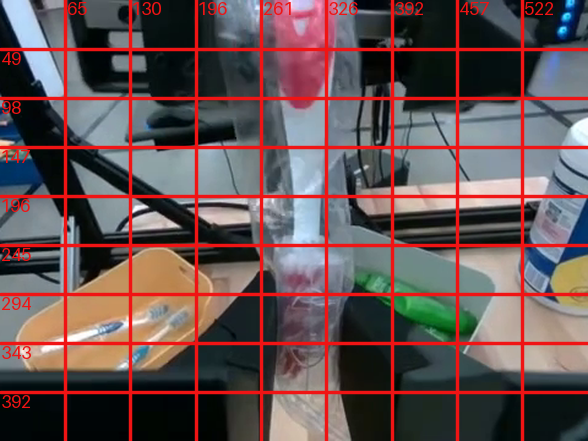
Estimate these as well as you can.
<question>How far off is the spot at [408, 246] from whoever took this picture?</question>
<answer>49.5 cm</answer>
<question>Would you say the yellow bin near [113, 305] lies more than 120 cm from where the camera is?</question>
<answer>No</answer>
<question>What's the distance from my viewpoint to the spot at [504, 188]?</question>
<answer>72.3 cm</answer>
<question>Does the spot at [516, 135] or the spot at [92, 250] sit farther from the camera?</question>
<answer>The spot at [516, 135]</answer>
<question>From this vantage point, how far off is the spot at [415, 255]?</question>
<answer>49.1 cm</answer>
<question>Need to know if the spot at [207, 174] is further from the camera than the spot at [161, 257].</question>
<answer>Yes</answer>
